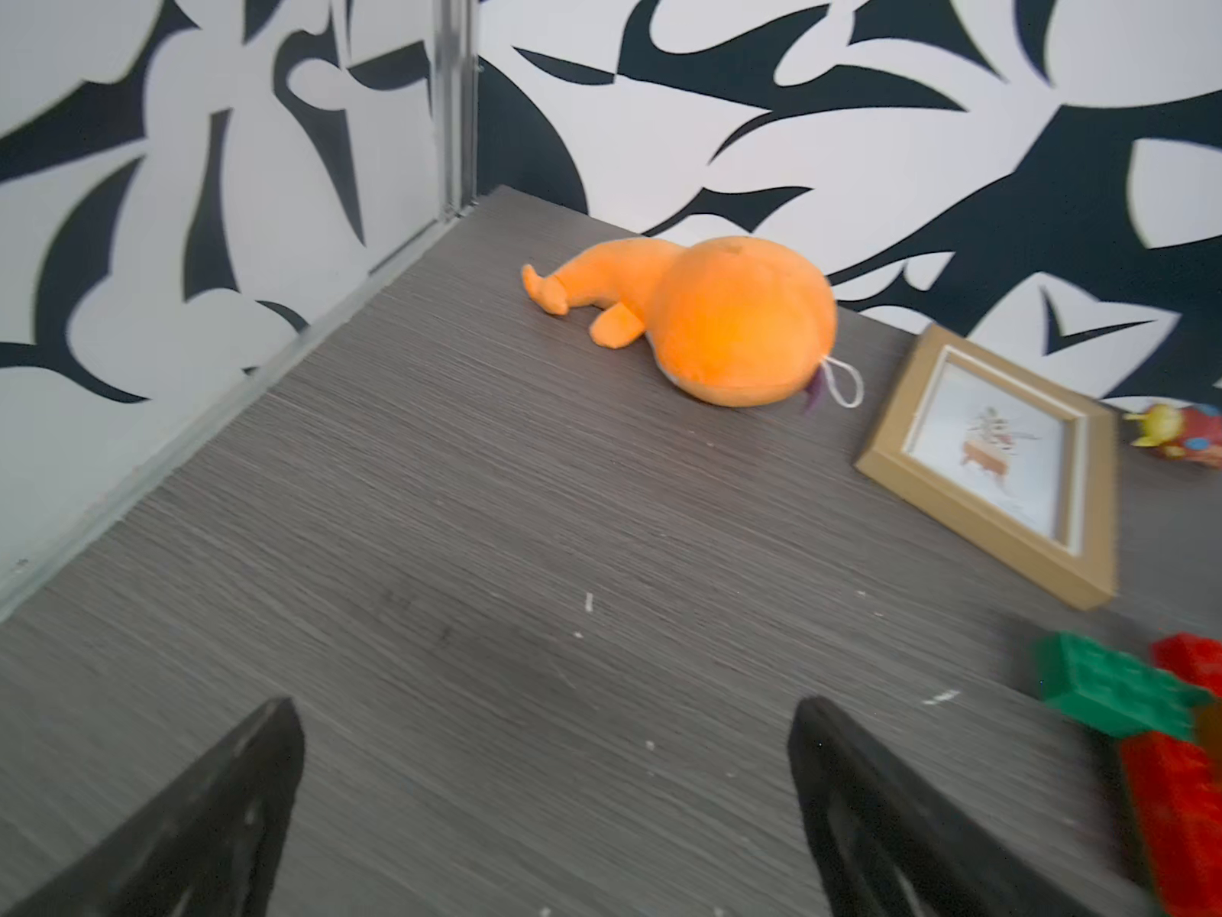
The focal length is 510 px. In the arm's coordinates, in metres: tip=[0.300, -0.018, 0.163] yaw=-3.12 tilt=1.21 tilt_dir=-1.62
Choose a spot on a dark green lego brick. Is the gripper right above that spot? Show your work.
Dark green lego brick: pixel (1126, 698)
Where the gripper would land: (477, 839)
Offset right in the picture ≈ 0.318 m
Offset up in the picture ≈ 0.052 m
Picture right, in the arm's axes = (cos(yaw), sin(yaw)) = (cos(-3.12), sin(-3.12)) = (-1.000, -0.022)
Picture up, in the arm's axes = (-sin(yaw), cos(yaw)) = (0.022, -1.000)
Move = offset right · picture right + offset up · picture up = 0.318 · (-1.000, -0.022) + 0.052 · (0.022, -1.000) = (-0.317, -0.059) m
New position = tip + move = (0.300, -0.018) + (-0.317, -0.059) = (-0.017, -0.077) m
Distance to move = √((-0.317)² + (-0.059)²) = 0.322 m
Lined up (within 0.02 m)? 0.322 ≥ 0.02, so no
